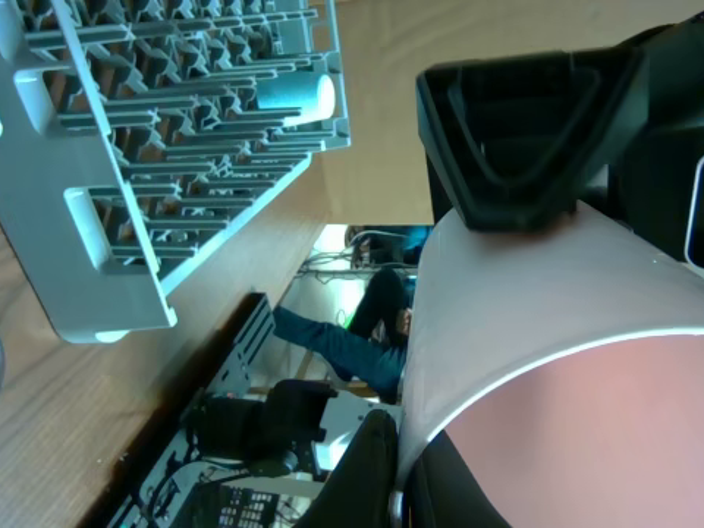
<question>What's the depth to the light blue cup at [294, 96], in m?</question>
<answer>0.612 m</answer>
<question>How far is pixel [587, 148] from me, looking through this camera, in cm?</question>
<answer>9.5 cm</answer>
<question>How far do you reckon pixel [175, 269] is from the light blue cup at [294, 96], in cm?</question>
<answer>31.9 cm</answer>
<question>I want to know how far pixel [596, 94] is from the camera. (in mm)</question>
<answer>110 mm</answer>
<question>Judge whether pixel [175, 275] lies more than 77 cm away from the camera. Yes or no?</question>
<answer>No</answer>
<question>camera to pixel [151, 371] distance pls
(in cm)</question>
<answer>48.0 cm</answer>
